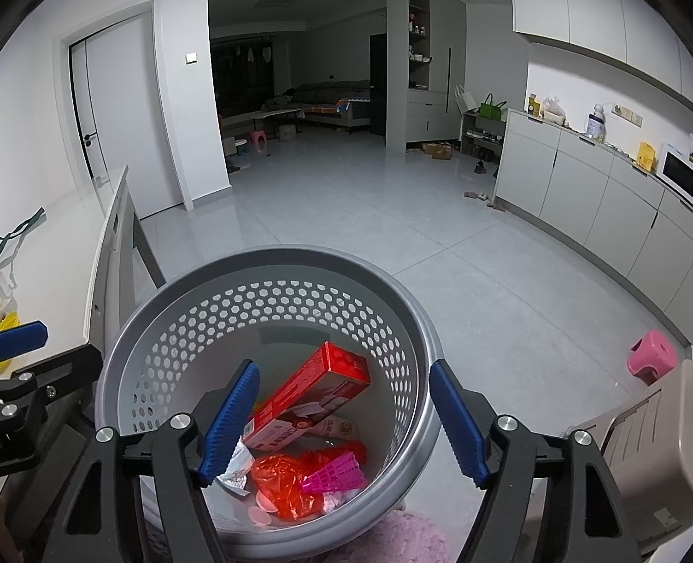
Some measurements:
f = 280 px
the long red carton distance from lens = 26 centimetres
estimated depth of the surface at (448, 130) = 339 centimetres
